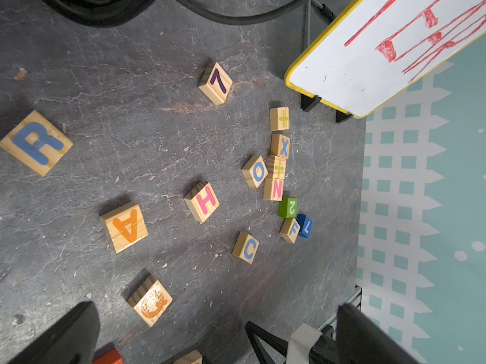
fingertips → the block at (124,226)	13.1 cm
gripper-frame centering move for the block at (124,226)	left by 7.4 cm and down by 3.6 cm
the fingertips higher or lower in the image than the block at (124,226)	lower
